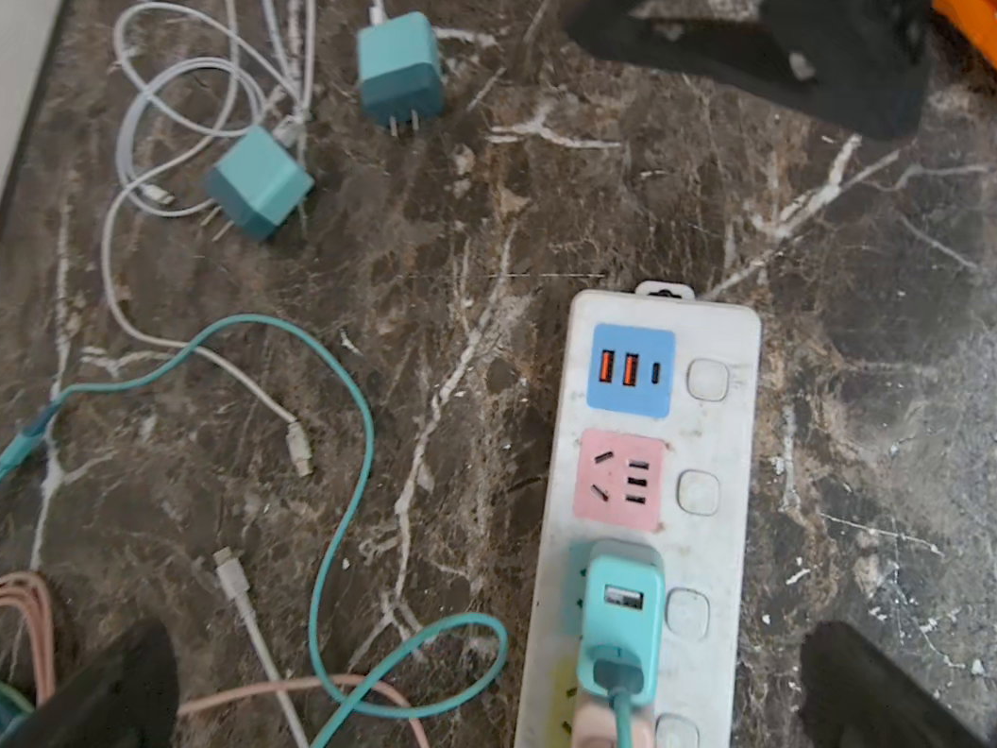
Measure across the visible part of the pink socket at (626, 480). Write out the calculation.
Actual span ≈ 3.3 cm
Opposite edges: (577, 473), (660, 486)
Span in pixels = √((660 - 577)² + (486 - 473)²) = 84 px
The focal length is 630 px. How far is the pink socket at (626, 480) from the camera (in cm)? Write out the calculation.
Distance = focal length · actual span / span in pixels = 630 · 3.3 / 84 = 24.8 cm
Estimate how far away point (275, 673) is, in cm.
30.4
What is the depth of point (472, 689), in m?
0.28
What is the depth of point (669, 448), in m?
0.26
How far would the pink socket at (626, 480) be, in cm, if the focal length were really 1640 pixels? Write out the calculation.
Distance = focal length · actual span / span in pixels = 1640 · 3.3 / 84 = 64.4 cm
